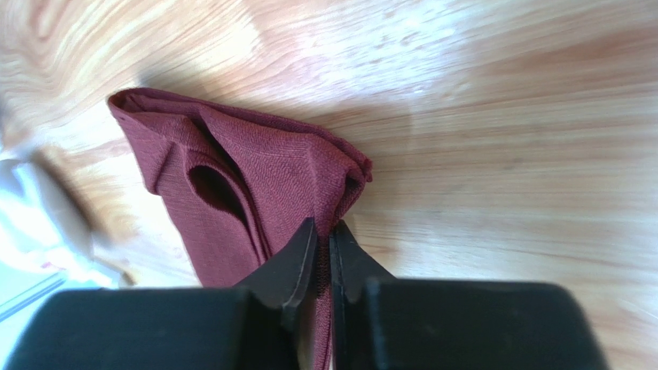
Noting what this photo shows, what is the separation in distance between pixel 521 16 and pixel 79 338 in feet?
0.353

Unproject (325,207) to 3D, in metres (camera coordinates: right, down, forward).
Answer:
(-0.001, 0.009, 0.133)

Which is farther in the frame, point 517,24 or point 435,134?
point 435,134

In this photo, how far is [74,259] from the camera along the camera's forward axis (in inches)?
16.26

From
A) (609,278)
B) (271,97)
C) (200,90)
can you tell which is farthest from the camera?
(200,90)

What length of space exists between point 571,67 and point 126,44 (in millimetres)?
208

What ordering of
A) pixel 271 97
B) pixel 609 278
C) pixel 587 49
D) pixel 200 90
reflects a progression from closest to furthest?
pixel 587 49, pixel 609 278, pixel 271 97, pixel 200 90

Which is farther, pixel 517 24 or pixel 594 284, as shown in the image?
pixel 594 284

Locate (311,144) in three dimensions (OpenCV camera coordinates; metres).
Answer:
(-0.007, -0.016, 0.140)

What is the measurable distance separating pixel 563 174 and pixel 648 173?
0.060 ft

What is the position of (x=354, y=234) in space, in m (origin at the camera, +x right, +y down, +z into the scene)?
(0.012, 0.024, 0.168)

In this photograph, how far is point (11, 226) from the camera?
385 mm

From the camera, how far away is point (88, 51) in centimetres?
21.6

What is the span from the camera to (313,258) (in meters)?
0.101

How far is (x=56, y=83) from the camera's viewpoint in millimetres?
272

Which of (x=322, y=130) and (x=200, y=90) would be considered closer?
(x=322, y=130)

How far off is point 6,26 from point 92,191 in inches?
6.88

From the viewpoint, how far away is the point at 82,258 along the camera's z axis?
42.3 cm

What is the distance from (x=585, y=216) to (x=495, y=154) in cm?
3.2

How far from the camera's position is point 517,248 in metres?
0.123

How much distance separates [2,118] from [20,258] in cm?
17.8

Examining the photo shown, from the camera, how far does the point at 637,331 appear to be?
0.115m

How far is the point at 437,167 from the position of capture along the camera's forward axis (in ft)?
0.405
